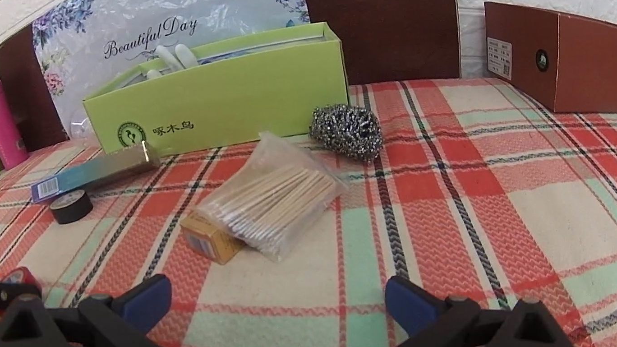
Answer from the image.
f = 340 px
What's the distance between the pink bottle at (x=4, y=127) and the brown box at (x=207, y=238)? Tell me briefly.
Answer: Close to 61.3 cm.
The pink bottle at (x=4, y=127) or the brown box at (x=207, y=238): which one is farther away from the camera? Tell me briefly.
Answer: Probably the pink bottle.
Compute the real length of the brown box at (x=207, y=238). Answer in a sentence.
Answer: It comes to about 3.9 cm.
